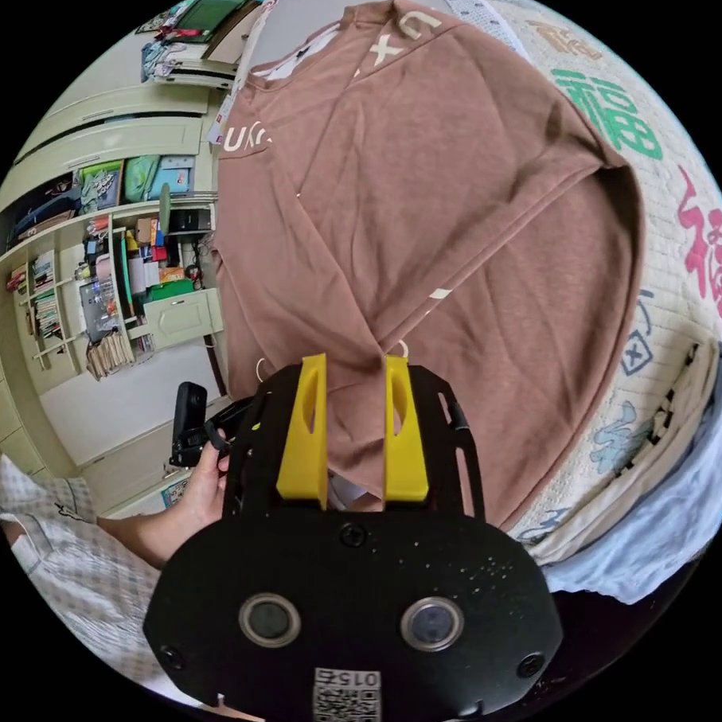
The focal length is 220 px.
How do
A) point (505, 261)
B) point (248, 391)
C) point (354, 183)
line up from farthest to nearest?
point (248, 391)
point (354, 183)
point (505, 261)

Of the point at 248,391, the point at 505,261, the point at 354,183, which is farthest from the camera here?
the point at 248,391

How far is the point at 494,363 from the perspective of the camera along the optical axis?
156 mm

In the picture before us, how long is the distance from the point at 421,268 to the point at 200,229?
6.611 ft

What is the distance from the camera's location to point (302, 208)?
0.212 meters

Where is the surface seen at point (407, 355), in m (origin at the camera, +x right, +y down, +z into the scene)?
(0.044, -0.005, 0.206)

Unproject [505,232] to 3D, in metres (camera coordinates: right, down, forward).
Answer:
(0.094, -0.084, 0.114)

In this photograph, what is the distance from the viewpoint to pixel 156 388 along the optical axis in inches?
72.26

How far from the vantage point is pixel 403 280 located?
173mm

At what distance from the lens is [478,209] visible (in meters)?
0.119

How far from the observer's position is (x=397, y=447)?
72 mm

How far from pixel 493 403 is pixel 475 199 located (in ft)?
0.518

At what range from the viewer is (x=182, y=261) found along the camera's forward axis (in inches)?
64.32

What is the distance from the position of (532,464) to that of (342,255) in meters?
0.280

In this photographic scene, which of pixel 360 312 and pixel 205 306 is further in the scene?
pixel 205 306

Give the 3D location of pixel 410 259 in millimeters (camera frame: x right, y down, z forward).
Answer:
(39, -81, 165)

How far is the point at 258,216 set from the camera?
0.852ft

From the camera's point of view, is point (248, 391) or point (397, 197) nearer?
point (397, 197)

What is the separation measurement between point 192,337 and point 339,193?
81.28 inches

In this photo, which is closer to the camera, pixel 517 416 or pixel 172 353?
pixel 517 416

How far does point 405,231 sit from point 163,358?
276.3 cm

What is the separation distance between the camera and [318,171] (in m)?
0.189

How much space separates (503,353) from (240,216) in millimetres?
397
